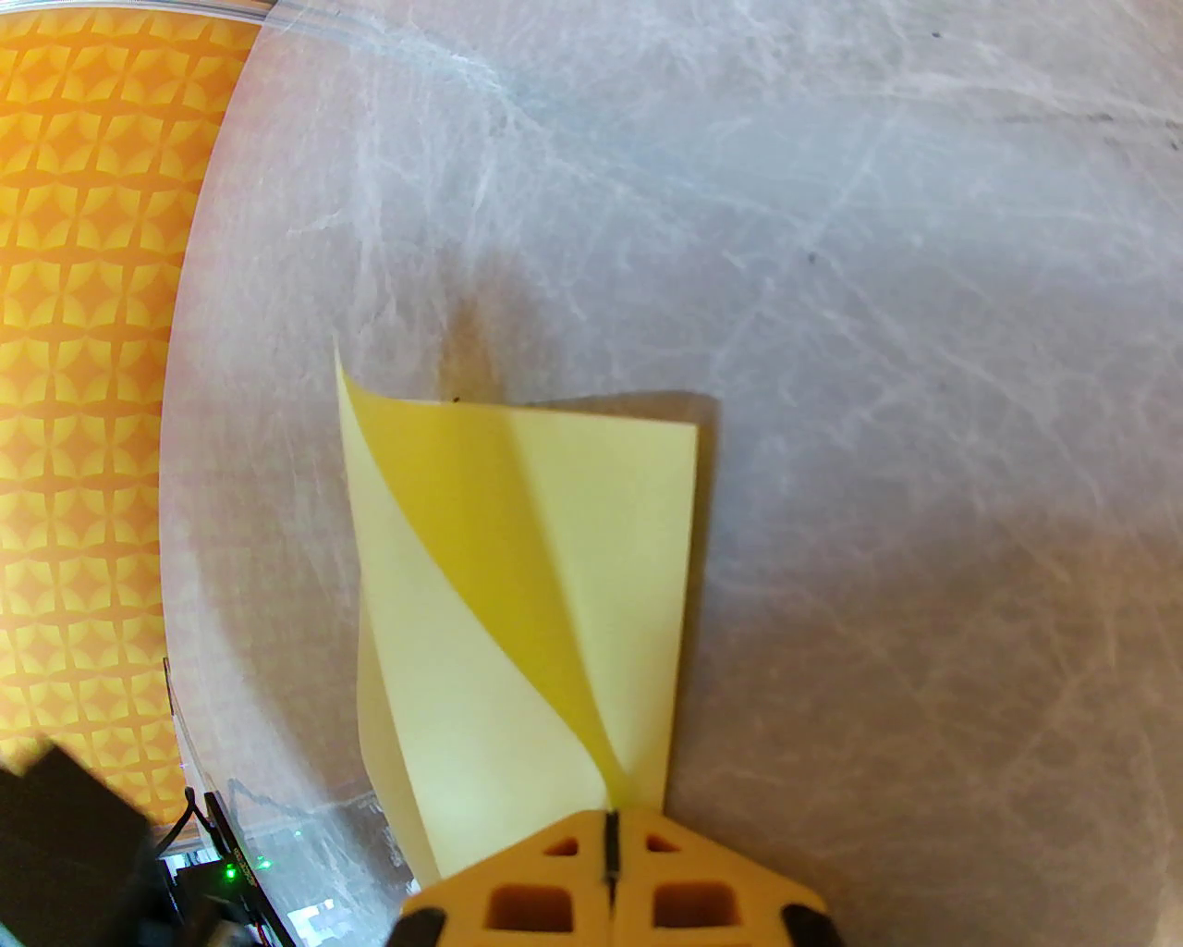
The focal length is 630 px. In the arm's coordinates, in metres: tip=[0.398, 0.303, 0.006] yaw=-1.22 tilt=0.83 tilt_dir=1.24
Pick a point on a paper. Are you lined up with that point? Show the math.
Paper: pixel (523, 540)
Where the gripper would land if lowered straight down: (628, 809)
Offset right in the image ≈ -0.015 m
Offset up in the image ≈ 0.044 m
Image right, in the arm's axes = (cos(yaw), sin(yaw)) = (cos(-1.22), sin(-1.22)) = (0.344, -0.939)
Image up, in the arm's axes = (-sin(yaw), cos(yaw)) = (0.939, 0.344)
Move = offset right × image right + offset up × image up = -0.015 × (0.344, -0.939) + 0.044 × (0.939, 0.344) = (0.036, 0.029) m
New position = tip + move = (0.398, 0.303) + (0.036, 0.029) = (0.434, 0.332) m
Distance to move = √(0.036² + 0.029²) = 0.046 m
Lined up (within 0.02 m)? 0.046 ≥ 0.02, so no
